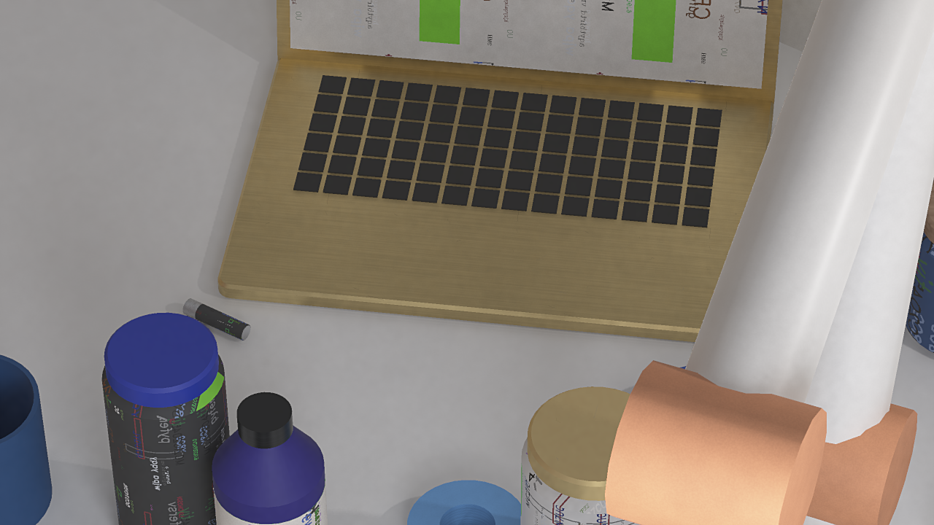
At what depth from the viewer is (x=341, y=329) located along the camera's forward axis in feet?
6.78

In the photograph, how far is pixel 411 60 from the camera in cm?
221.8

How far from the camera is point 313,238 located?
6.911 feet

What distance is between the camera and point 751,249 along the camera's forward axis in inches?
56.38

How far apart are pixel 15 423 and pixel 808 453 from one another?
71.1 cm

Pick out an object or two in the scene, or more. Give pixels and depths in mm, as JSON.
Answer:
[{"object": "laptop", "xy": [507, 160], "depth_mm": 2158}]

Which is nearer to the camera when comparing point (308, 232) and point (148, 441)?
point (148, 441)

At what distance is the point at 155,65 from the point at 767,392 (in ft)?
3.05

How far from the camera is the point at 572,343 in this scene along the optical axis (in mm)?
2056

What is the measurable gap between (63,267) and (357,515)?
280 millimetres

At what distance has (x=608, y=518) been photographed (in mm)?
1794

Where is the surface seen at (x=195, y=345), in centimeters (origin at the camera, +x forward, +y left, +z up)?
(185.2, 14.9, -4.5)

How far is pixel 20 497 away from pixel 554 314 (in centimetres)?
35.0

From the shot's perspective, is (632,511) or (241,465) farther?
(241,465)

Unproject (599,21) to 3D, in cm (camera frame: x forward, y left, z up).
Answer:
(218.0, -8.6, 15.6)

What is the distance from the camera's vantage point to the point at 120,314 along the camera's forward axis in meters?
2.08

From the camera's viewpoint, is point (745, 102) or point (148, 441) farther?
point (745, 102)

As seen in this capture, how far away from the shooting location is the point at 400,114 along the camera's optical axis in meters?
2.19
